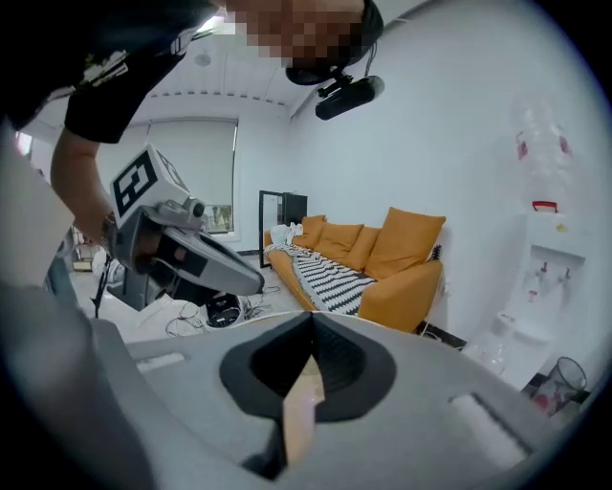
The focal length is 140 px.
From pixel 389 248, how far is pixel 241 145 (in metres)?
3.109

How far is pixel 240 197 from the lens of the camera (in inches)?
103.71

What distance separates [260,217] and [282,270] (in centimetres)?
102.0

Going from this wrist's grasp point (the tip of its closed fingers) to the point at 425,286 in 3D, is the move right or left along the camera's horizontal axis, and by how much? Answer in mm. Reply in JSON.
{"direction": "right", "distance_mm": 612}

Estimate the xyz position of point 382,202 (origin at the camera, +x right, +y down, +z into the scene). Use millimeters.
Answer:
(657, -358, 1173)

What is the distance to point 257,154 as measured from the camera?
2572 millimetres

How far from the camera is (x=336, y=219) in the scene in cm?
175.8

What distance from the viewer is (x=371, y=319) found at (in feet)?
1.454

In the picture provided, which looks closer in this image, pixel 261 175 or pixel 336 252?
pixel 336 252

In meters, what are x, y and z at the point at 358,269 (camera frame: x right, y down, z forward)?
(0.381, 0.204, 1.050)

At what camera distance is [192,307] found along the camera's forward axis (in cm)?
110.4

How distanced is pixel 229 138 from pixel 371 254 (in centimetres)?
335.6

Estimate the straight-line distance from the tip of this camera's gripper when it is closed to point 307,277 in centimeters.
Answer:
91.2

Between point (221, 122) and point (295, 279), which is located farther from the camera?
point (221, 122)

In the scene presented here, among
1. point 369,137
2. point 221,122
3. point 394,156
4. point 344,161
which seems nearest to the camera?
point 394,156

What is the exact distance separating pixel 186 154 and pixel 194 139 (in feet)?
1.145

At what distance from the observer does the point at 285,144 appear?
8.978 ft

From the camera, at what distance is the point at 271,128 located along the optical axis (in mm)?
2533

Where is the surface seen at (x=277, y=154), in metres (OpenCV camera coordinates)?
(-0.638, -1.858, 2.724)

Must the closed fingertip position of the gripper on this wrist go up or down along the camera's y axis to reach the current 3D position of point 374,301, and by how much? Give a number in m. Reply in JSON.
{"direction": "down", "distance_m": 0.144}

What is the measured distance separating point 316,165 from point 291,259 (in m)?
1.535

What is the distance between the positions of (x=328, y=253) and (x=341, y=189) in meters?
0.800

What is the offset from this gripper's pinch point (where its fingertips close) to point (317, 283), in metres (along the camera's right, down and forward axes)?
(0.070, 0.209, 0.788)

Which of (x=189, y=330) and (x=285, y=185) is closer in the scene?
(x=189, y=330)

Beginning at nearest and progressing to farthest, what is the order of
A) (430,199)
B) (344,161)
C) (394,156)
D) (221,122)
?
(430,199)
(394,156)
(344,161)
(221,122)

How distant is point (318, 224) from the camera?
1.831 m

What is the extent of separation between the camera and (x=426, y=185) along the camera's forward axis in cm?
81.3
